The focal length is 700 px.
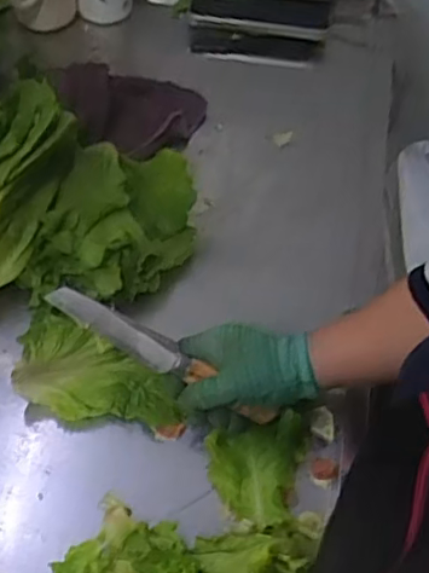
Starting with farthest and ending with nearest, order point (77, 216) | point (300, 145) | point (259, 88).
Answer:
point (259, 88)
point (300, 145)
point (77, 216)

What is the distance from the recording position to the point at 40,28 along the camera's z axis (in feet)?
2.865

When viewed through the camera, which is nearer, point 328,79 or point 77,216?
point 77,216

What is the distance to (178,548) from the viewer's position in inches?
19.50

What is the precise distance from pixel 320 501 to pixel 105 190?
1.096 feet

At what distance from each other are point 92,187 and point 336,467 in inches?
12.90

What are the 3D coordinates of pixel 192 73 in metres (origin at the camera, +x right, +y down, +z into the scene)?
(-0.031, -0.250, 0.907)

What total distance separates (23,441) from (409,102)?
69.2 cm

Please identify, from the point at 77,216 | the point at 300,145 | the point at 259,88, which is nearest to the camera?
the point at 77,216

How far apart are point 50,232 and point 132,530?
0.276 metres

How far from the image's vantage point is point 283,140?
0.792m

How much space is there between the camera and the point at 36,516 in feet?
1.750

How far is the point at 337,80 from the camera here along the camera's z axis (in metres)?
0.939

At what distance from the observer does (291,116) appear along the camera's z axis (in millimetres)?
968

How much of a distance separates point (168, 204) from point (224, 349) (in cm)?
17.9

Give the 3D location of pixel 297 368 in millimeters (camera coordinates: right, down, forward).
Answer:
(64, 66, 552)

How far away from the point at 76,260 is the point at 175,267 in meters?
0.101

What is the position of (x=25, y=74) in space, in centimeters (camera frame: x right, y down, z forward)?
(-16.6, -18.0, 63.5)

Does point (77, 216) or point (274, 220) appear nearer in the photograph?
point (77, 216)

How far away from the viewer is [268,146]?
79.2cm

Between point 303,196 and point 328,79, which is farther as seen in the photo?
point 328,79

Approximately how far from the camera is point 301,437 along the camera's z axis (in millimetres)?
577

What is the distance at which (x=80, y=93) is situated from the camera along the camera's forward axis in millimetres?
777
